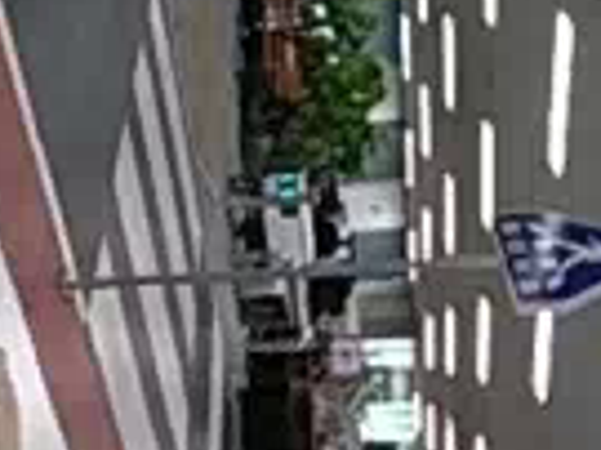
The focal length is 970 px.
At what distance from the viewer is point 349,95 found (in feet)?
37.907

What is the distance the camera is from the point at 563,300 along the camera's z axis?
130.71 inches

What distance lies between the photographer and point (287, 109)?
37.197 feet

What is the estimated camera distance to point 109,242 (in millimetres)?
4526

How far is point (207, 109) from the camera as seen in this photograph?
27.129 ft

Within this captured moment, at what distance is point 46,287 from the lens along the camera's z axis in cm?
352.4

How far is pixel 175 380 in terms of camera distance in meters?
5.700

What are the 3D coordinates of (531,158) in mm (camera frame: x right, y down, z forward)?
(1747, -543, 8259)

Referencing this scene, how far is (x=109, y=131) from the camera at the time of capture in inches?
186.39

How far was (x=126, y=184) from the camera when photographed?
16.397ft

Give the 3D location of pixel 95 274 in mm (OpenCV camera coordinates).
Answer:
(-906, 220, 4241)

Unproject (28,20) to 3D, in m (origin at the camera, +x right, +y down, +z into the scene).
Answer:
(-1.029, -0.788, 3.561)

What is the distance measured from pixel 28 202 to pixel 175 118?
10.977 ft
